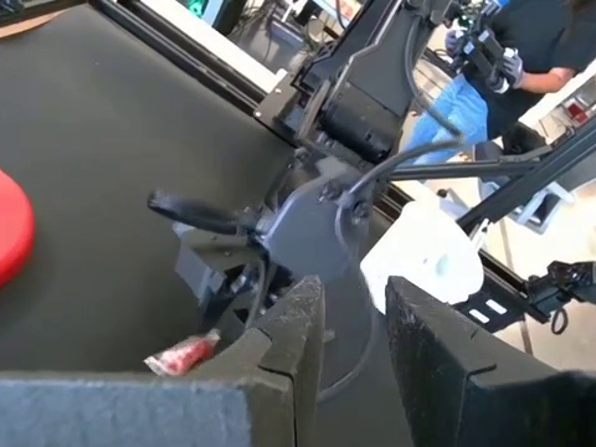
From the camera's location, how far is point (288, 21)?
9.010ft

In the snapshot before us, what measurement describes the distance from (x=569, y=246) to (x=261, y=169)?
12.608 feet

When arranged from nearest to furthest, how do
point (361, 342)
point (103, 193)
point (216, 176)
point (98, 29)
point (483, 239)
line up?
point (103, 193) → point (361, 342) → point (216, 176) → point (98, 29) → point (483, 239)

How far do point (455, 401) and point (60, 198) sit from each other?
45.0cm

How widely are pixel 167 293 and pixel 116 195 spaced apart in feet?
0.423

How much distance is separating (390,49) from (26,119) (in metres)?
0.398

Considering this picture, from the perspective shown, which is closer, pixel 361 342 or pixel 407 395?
pixel 407 395

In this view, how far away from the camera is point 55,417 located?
36 mm

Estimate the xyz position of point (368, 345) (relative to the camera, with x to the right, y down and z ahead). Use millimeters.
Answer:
(92, 159, 515)

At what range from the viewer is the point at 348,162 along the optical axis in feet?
1.011

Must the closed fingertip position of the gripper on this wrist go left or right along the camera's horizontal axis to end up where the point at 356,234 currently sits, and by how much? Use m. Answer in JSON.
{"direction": "right", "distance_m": 0.022}

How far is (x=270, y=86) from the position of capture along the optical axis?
77.0cm

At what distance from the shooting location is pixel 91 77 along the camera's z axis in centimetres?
54.5

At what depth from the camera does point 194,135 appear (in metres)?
0.580

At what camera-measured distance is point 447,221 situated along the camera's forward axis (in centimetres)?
59.2

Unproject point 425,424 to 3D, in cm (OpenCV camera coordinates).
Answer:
(2.5, 3.9, 7.6)

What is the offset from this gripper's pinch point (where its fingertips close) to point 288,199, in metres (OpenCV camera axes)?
(-0.022, -0.035, 0.144)

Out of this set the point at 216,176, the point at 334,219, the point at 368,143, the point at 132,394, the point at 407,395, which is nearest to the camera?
the point at 132,394

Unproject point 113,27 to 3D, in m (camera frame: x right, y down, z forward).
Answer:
(-0.283, -0.301, 0.633)

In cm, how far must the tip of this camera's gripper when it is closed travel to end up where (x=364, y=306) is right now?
46.3

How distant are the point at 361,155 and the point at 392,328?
23.2cm

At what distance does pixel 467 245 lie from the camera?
1.900ft

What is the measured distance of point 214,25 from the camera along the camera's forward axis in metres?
1.713

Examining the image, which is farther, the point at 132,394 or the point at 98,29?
the point at 98,29

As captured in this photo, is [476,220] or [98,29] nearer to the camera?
[98,29]

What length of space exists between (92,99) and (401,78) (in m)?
0.403

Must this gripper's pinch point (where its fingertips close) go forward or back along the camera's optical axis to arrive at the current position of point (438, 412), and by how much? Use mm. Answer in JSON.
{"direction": "back", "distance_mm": 38}
